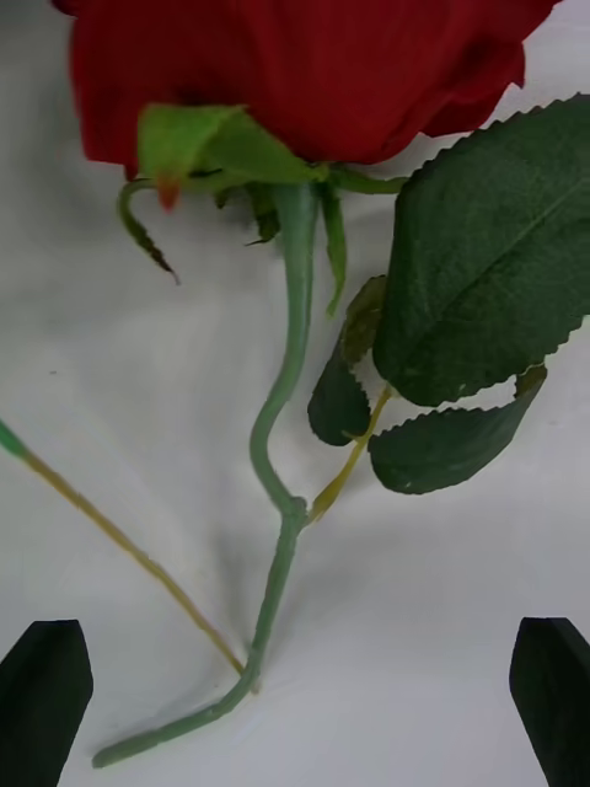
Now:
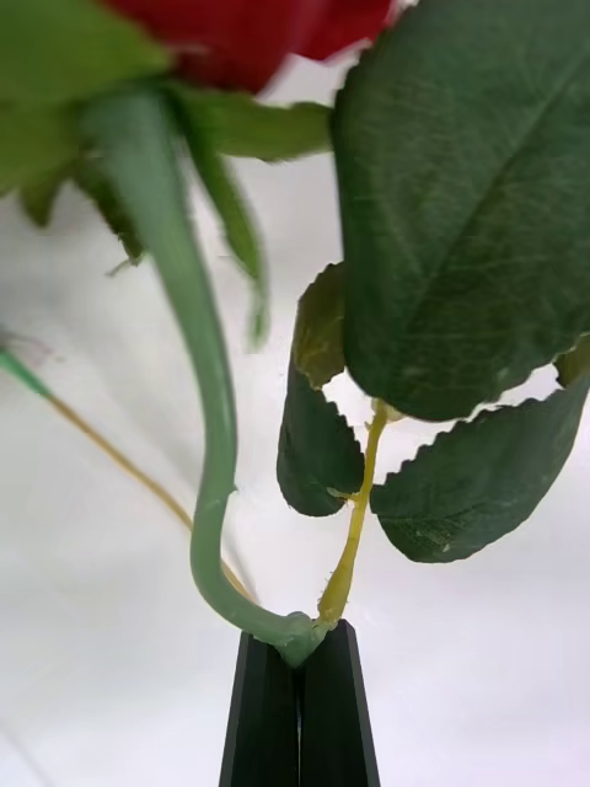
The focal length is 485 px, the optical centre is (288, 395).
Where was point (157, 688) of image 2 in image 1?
[164, 767]
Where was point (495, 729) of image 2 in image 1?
out of view
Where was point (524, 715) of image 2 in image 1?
out of view
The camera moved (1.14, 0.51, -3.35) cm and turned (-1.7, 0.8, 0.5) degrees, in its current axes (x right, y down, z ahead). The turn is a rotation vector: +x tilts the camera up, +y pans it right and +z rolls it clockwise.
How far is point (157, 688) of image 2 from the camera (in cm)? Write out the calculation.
In image 1: (164, 767)
Lens distortion: too large to triangulate
Estimated depth ≈ 23.6 cm
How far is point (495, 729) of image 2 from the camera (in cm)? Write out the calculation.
In image 1: out of view, so can't triangulate
Estimated depth ≈ 26.5 cm
